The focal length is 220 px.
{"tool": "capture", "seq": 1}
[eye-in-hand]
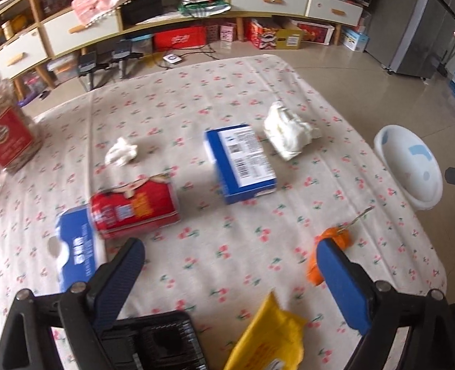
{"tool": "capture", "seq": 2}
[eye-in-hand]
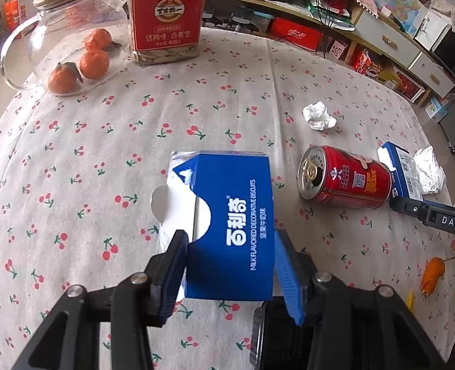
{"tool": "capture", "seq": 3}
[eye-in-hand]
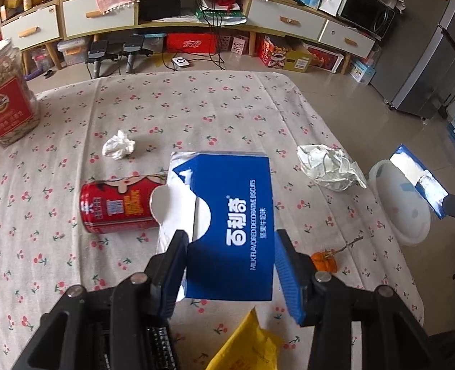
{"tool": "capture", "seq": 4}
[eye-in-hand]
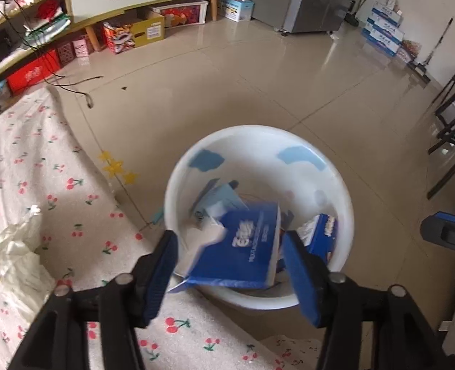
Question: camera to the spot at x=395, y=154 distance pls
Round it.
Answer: 76 centimetres

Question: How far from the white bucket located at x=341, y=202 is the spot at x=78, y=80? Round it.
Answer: 101 centimetres

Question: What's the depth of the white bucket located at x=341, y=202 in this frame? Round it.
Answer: 21 centimetres

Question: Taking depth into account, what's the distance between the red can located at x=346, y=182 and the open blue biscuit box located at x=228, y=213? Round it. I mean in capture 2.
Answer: 11 centimetres

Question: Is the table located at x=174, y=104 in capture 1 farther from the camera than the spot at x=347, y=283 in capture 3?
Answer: yes

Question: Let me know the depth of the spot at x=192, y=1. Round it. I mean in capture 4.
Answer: 93 centimetres

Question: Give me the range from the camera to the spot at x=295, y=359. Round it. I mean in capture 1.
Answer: 14 centimetres

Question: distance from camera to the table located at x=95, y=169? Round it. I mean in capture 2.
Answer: 17 centimetres

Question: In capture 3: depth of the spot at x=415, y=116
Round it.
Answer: 141 centimetres

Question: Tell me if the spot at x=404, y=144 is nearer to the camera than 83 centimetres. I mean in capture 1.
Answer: yes

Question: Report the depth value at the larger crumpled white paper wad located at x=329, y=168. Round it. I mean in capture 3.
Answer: 25 centimetres

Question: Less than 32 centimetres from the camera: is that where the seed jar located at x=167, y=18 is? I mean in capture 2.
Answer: yes

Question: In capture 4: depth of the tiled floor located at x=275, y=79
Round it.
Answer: 85 centimetres

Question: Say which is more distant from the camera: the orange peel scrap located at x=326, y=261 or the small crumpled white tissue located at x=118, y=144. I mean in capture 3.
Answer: the small crumpled white tissue

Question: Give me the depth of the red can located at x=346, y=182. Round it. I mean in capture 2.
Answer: 16 centimetres

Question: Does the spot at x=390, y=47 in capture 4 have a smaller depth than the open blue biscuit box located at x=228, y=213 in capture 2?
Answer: no

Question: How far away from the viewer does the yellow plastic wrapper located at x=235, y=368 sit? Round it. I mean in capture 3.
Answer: 13 centimetres

